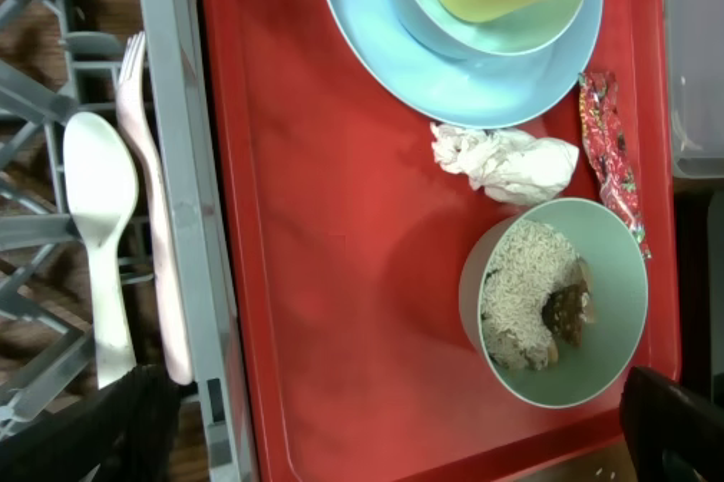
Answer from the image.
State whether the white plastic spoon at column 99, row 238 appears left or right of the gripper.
Left.
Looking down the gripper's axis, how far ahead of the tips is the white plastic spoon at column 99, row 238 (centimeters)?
About 10.0 cm.
